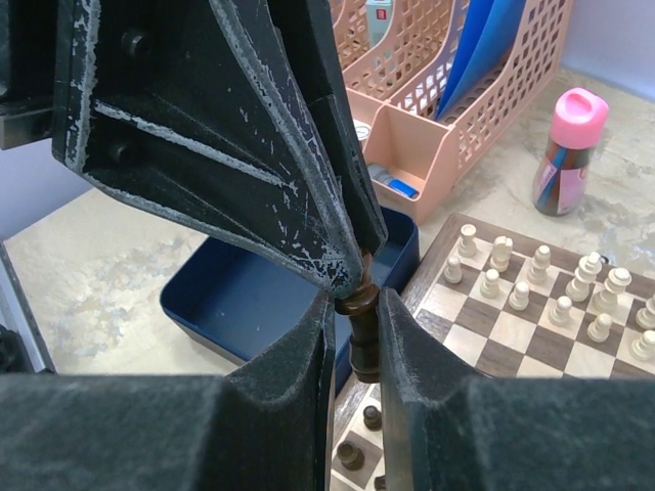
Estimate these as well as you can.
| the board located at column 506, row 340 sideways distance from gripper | 11.8 centimetres right |
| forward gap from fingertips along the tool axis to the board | 8.8 centimetres |
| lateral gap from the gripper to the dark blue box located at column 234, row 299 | 12.8 centimetres left |
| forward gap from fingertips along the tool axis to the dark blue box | 16.4 centimetres |
